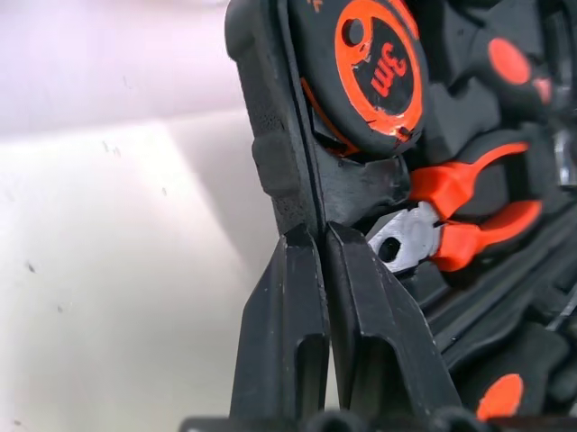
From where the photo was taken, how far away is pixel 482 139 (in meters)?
0.145

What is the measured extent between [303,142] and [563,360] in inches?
5.76

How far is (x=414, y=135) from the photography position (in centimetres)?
11.6

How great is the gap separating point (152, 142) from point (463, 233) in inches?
6.86

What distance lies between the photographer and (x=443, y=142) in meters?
0.132

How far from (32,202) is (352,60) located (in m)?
0.159

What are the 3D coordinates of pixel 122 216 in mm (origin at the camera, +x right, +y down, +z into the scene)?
(-82, 0, 173)

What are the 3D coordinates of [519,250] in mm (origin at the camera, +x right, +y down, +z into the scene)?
(101, 15, 154)

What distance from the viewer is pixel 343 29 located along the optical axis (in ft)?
0.321

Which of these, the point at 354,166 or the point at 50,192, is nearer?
the point at 354,166

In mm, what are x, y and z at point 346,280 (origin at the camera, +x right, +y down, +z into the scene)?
(11, 13, 71)

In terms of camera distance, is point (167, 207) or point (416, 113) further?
point (167, 207)

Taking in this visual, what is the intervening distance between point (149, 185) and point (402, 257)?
137 mm

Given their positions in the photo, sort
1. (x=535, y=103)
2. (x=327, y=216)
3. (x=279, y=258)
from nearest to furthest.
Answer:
1. (x=279, y=258)
2. (x=327, y=216)
3. (x=535, y=103)

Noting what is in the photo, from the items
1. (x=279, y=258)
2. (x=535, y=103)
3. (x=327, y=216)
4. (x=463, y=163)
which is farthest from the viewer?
(x=535, y=103)

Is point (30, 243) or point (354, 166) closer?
point (354, 166)

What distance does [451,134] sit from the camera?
135mm

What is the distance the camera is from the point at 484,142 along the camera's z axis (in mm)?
144

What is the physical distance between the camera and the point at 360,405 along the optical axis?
6.6 cm

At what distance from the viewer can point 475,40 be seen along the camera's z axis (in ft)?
0.473

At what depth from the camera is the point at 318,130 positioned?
100 mm

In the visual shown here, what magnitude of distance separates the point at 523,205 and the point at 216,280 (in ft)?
0.469

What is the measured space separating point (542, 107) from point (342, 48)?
0.126 metres
